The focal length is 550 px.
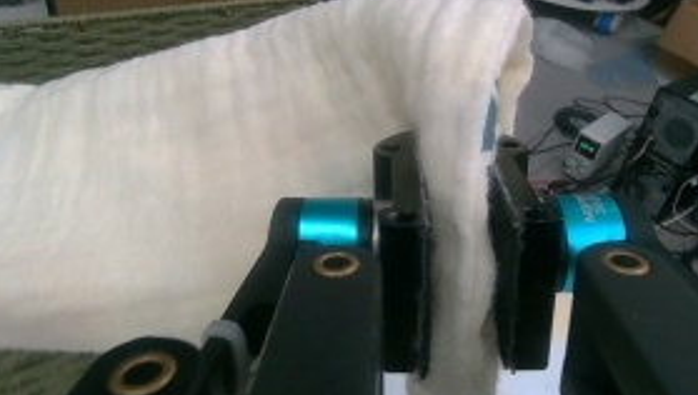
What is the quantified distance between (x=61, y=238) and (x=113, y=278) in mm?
17

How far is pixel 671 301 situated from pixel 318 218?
0.049 meters

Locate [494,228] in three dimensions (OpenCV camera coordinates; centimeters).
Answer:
(2.3, 0.5, 8.6)

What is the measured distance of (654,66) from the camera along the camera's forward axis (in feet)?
7.522

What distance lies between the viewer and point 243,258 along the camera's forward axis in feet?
0.533

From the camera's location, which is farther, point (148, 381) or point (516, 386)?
point (516, 386)

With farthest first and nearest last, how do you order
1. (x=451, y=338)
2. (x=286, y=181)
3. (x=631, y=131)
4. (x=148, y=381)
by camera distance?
(x=631, y=131) > (x=286, y=181) > (x=451, y=338) > (x=148, y=381)

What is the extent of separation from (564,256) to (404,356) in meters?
0.028

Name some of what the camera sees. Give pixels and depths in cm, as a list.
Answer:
- towel (171, 198): 16.2 cm

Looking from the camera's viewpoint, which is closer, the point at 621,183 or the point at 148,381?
the point at 148,381

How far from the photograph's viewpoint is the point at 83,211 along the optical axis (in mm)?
156

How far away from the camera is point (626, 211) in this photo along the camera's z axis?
3.08 inches

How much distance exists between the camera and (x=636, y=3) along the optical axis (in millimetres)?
2536

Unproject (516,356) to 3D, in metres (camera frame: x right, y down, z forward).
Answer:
(0.026, 0.024, 0.083)

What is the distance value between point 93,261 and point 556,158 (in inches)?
67.15

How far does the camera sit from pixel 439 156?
0.091 m

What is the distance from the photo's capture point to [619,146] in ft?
5.079

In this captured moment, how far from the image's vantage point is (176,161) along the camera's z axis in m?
0.164
